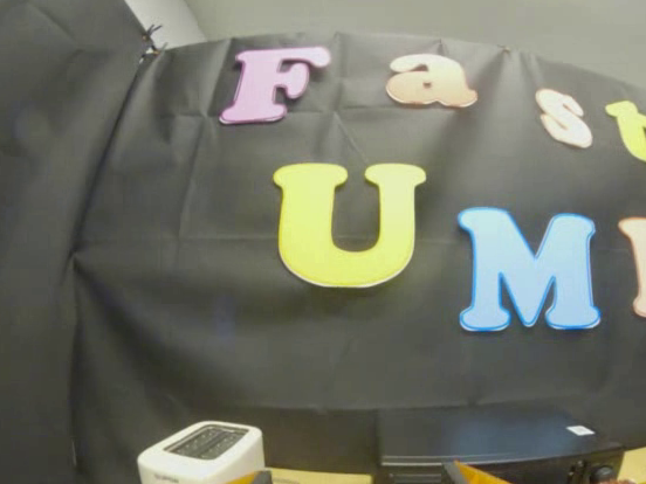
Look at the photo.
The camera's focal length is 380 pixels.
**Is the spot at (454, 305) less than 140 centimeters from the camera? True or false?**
True

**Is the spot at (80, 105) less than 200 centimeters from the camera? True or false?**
True

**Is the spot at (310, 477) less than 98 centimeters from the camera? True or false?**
True

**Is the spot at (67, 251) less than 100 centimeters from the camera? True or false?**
True

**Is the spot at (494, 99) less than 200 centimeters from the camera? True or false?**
True

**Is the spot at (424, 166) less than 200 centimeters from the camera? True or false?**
True

